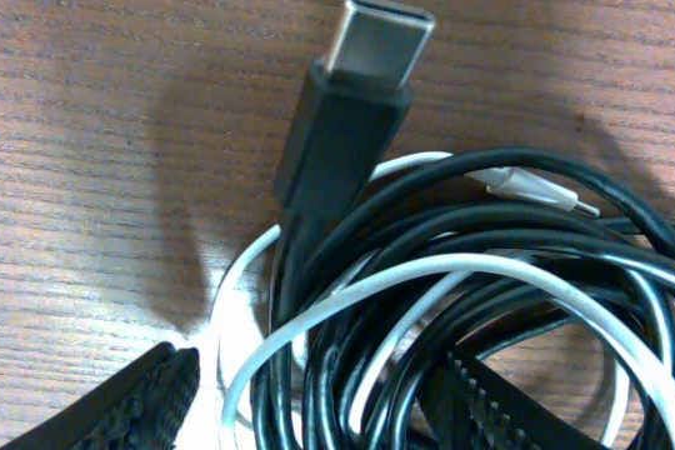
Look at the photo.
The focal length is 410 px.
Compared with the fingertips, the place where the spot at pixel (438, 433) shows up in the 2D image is lower.
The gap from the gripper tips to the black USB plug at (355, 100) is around 6.2 cm.
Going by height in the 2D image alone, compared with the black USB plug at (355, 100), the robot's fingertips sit lower.
